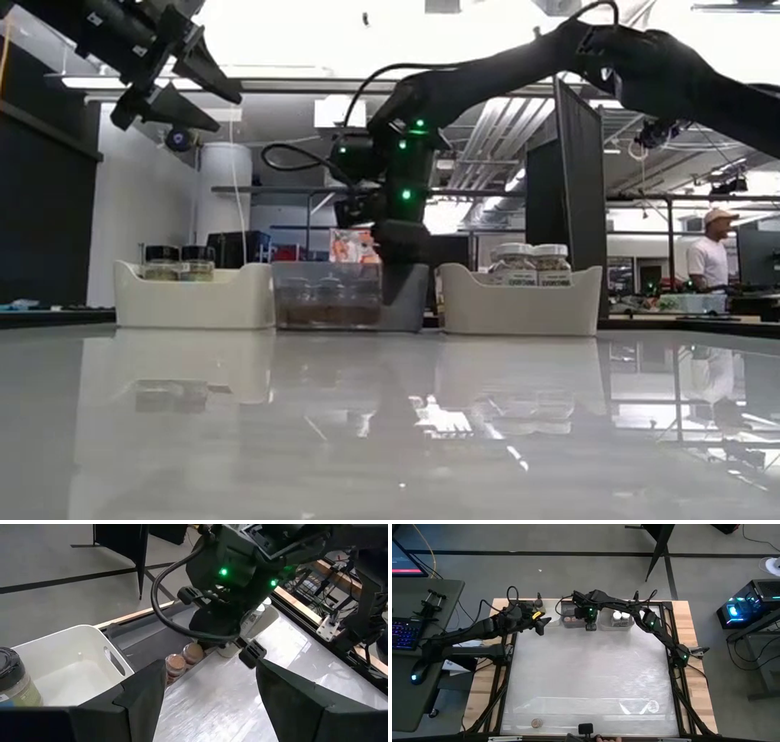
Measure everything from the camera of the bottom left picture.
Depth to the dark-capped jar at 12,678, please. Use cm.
about 19.9 centimetres
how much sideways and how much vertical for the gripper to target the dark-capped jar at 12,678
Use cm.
left by 19.7 centimetres, then down by 5.5 centimetres
